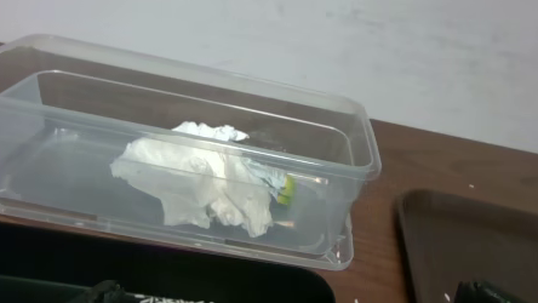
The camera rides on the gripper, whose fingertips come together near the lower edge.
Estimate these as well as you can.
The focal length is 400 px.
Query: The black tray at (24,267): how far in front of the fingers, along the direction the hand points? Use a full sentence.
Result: Along the gripper's pointing direction, the black tray at (24,267) lies ahead of the fingertips by 13.5 cm.
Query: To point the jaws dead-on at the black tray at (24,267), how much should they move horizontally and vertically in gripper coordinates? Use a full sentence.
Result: The in-plane displacement from the gripper axis to the black tray at (24,267) amounts to 18.0 cm to the left and 10.9 cm down.
